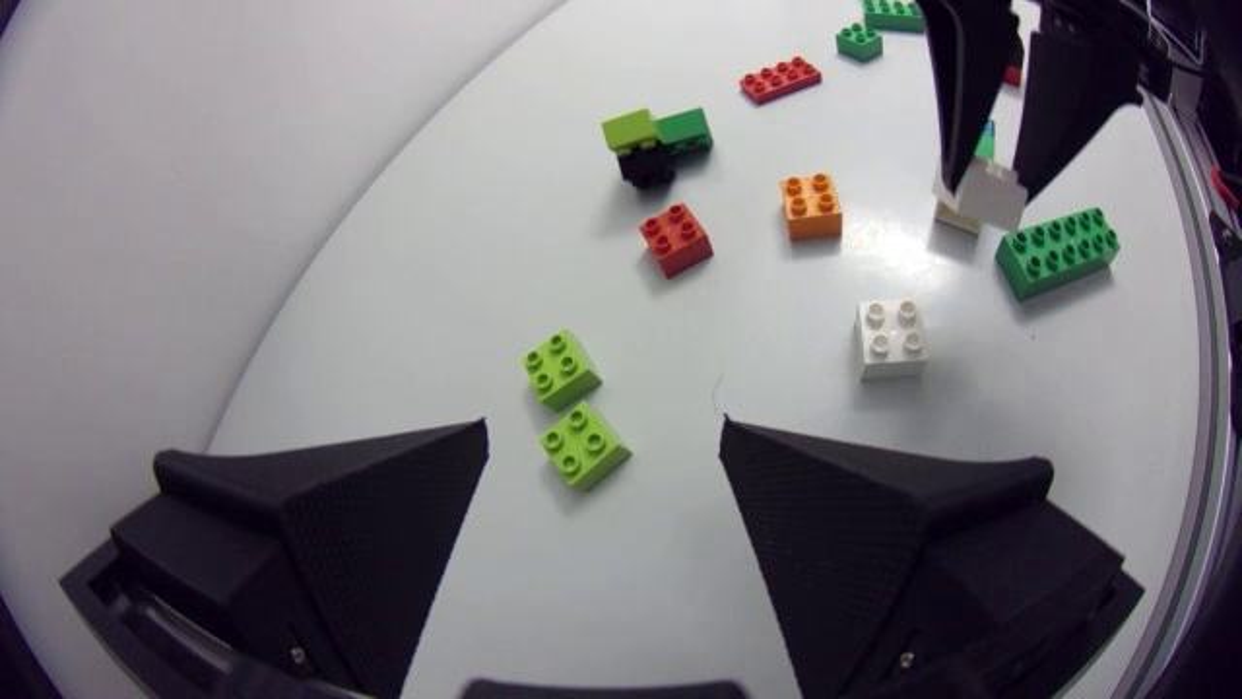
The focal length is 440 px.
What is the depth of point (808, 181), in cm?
22.3
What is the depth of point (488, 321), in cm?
30.1
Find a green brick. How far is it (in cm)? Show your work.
Pixel: (585, 447)
Opposite edges: (561, 422), (604, 475)
Apparent size = sqrt((604 - 561)**2 + (475 - 422)**2) = 68 px
Actual size ~ 3.3 cm
Depth = focal length * actual size / apparent size = 440 * 3.3 / 68 = 21.4 cm
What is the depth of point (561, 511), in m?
0.210
